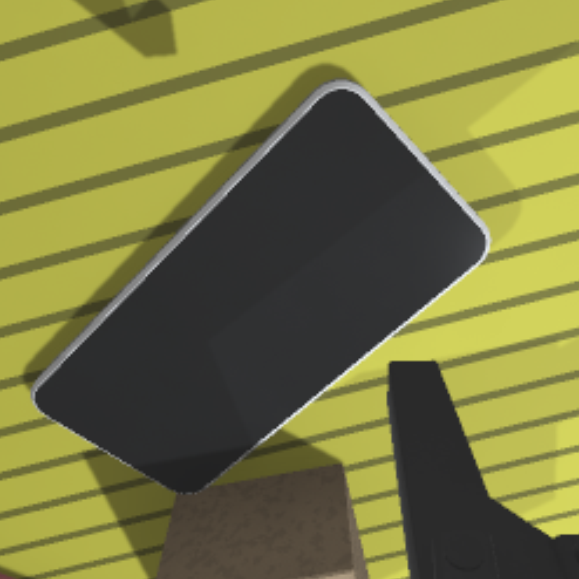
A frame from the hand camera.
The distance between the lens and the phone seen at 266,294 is 7.4 inches.
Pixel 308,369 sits 7.9 inches from the camera.
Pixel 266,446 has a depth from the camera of 9.0 inches.
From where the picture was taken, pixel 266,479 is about 9.2 inches away.
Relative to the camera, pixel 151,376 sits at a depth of 8.0 inches.
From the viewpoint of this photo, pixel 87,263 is 7.6 inches away.
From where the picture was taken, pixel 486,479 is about 9.4 inches away.
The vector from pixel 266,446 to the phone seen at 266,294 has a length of 3.0 inches.
